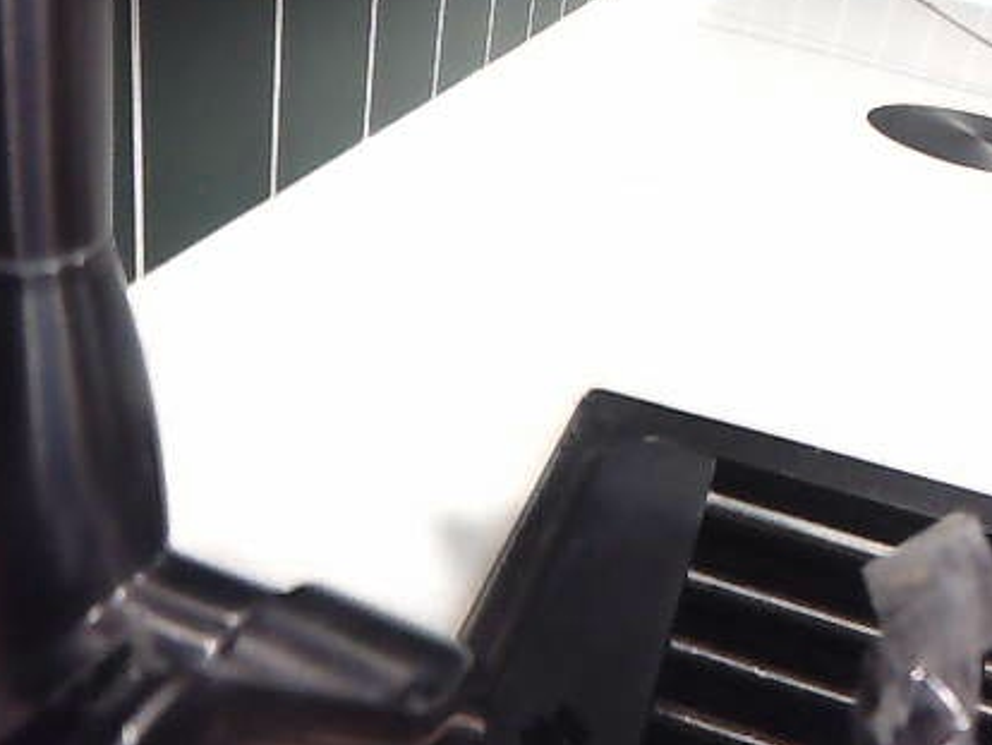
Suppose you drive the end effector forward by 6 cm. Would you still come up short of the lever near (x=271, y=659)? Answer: No
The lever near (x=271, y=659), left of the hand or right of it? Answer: left
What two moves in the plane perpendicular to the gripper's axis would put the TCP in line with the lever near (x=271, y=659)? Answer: Left by 3.8 cm, down by 4.5 cm
